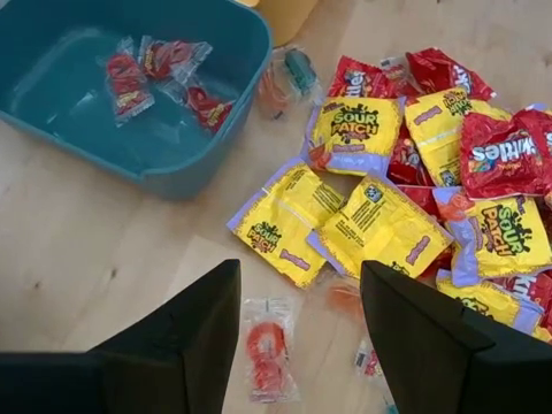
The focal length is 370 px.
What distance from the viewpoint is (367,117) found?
0.303 meters

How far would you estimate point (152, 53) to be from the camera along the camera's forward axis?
0.311 m

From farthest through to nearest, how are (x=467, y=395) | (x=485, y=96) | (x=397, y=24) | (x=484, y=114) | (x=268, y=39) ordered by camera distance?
(x=397, y=24), (x=485, y=96), (x=484, y=114), (x=268, y=39), (x=467, y=395)

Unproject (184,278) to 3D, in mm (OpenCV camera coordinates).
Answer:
(-65, 51, 265)

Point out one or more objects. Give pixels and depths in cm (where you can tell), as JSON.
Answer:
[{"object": "small clear-wrapped red sweet", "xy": [270, 344]}, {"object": "teal bin", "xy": [152, 79], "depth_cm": 31.4}]

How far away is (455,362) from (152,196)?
258 mm

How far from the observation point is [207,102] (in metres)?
0.307

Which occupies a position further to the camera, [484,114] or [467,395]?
[484,114]

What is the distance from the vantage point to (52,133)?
0.961 feet

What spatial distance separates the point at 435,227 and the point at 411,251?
24 millimetres

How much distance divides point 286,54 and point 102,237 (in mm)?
223

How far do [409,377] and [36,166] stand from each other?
304mm

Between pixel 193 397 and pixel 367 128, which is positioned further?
pixel 367 128

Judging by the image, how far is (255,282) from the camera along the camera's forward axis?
0.269 meters

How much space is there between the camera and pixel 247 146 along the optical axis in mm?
311

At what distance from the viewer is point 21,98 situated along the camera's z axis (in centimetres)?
29.9

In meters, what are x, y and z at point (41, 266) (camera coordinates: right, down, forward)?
(-0.164, 0.041, 0.257)

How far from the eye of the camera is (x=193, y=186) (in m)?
0.257
